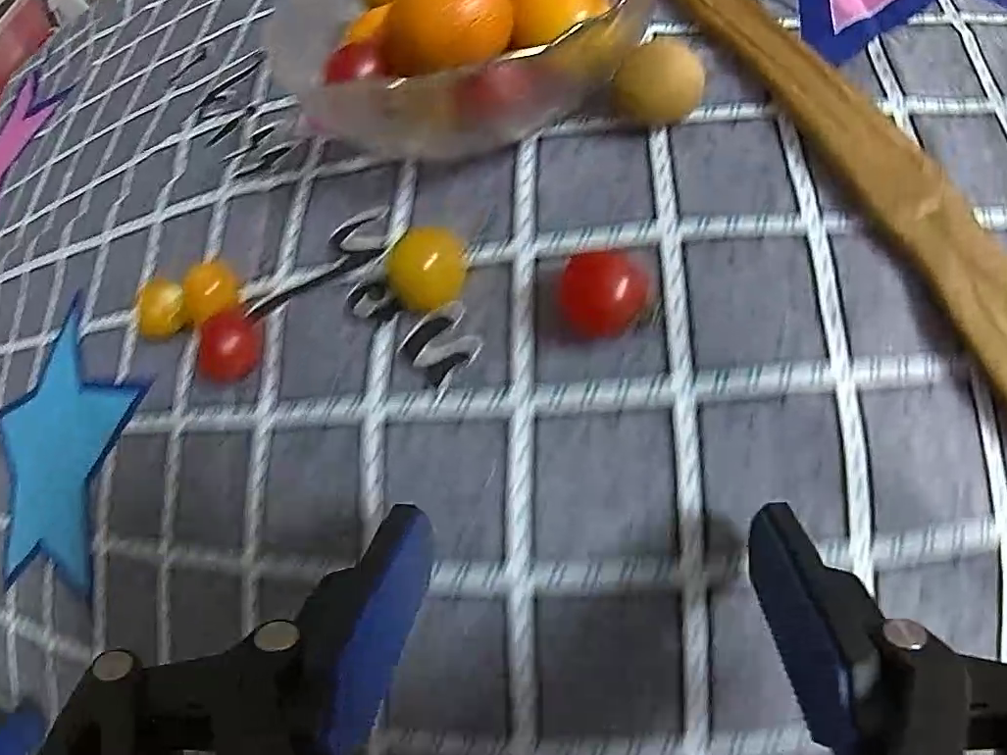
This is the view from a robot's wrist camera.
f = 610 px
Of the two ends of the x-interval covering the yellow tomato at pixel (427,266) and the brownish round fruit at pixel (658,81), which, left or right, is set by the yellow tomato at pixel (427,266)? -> left
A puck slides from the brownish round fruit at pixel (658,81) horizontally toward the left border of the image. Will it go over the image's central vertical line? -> yes
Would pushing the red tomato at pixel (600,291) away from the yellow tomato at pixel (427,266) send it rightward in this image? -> yes
